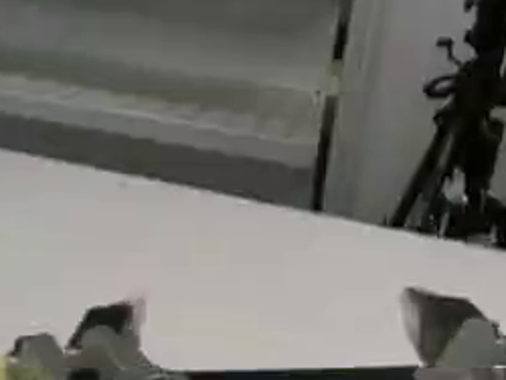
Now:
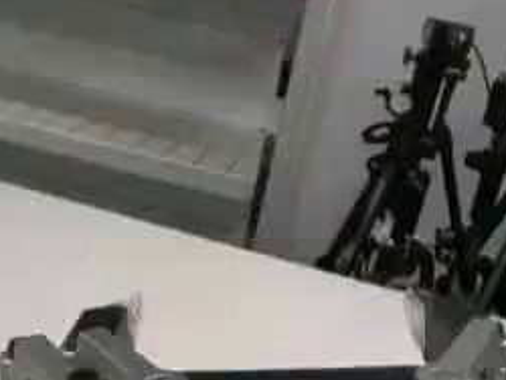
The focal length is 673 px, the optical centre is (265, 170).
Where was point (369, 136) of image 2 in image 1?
[431, 91]
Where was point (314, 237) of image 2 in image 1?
[382, 198]
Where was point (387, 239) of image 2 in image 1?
[460, 196]
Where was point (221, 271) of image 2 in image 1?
[297, 242]
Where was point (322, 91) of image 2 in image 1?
[378, 49]
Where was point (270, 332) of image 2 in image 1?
[358, 304]
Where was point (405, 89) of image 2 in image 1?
[468, 38]
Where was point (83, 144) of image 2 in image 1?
[138, 121]
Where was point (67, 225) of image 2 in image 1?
[131, 203]
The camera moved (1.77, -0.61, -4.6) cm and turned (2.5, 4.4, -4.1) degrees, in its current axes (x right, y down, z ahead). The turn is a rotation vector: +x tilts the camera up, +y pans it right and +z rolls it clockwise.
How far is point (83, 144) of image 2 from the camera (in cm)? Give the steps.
In image 1: (138, 121)
Lens distortion: small
Corrected for the turn = (138, 121) rotated by (-2.5, -4.4, 4.1) degrees = (87, 139)
Shift in y = 139 − 144 = -5 px, too small to triangulate
Estimated depth ≈ 116.1 cm
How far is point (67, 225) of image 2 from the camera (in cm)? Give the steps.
In image 1: (131, 203)
Lens distortion: small
Corrected for the turn = (131, 203) rotated by (-2.5, -4.4, 4.1) degrees = (73, 222)
Shift in x = 73 − 67 = 6 px, too small to triangulate
Estimated depth ≈ 63.1 cm
